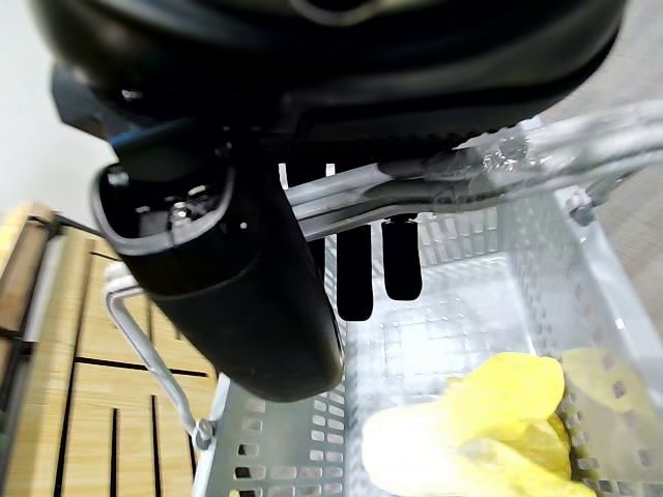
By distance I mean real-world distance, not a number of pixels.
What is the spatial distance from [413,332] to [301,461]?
0.609 ft

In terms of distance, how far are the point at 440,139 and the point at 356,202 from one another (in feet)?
0.09

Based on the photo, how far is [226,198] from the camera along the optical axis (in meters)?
0.05

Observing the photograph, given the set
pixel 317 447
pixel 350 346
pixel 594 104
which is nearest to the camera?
pixel 317 447

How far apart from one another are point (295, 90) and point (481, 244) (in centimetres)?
37.2

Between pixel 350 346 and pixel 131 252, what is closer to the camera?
pixel 131 252

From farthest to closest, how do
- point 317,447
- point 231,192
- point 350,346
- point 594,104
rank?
point 594,104 → point 350,346 → point 317,447 → point 231,192

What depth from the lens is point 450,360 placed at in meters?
0.34

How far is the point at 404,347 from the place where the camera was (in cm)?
37.3

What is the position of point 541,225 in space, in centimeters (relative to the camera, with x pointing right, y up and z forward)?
(14.2, 2.2, 21.0)

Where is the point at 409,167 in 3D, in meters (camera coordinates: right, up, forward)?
(0.021, 0.024, 0.081)

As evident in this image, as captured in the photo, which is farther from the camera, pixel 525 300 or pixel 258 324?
pixel 525 300

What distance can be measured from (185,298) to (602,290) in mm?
177

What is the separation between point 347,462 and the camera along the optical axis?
32.6 cm

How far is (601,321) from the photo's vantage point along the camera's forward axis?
0.15 meters

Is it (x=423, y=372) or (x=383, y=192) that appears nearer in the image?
(x=383, y=192)

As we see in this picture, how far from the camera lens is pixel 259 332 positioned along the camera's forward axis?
6.6 centimetres

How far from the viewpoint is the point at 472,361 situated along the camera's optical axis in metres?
0.33

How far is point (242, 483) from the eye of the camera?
226mm

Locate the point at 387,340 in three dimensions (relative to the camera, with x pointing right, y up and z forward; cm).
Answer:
(7.1, -10.2, 38.6)

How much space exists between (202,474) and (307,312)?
0.20 meters

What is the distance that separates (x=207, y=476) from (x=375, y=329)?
0.24 metres

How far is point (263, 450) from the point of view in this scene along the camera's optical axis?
0.24 metres
